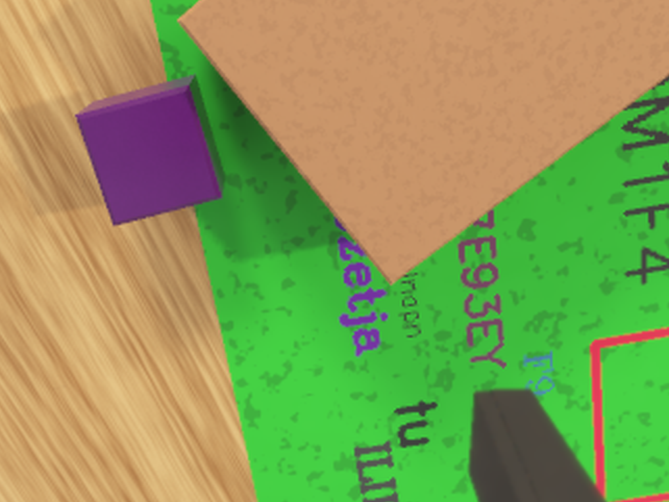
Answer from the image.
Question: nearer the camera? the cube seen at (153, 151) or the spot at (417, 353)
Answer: the cube seen at (153, 151)

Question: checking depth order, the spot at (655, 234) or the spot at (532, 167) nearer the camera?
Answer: the spot at (532, 167)

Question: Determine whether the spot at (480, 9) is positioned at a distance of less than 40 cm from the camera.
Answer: yes

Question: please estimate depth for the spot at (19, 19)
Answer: 22.2 cm

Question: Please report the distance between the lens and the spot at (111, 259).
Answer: 24.1 cm

